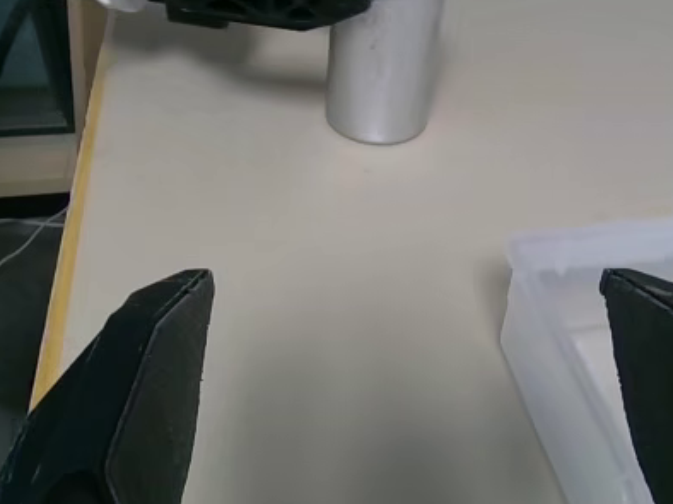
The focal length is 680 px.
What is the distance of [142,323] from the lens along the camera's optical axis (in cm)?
9.7

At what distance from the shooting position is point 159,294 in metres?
0.107

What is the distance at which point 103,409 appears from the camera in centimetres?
8.2

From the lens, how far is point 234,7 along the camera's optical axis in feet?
1.035

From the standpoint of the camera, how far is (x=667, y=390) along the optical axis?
0.099 metres

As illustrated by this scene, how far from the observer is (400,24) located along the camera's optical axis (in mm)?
318

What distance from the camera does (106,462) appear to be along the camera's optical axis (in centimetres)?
7.6

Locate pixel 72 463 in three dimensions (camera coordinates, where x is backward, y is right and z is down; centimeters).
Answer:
(-7.6, -2.9, 2.4)

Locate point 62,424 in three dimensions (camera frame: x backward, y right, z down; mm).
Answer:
(-80, -32, 20)

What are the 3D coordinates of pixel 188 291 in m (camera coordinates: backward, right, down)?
(-0.111, -0.024, 0.006)

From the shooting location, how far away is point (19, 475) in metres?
0.075

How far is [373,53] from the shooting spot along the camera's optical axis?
0.328 m
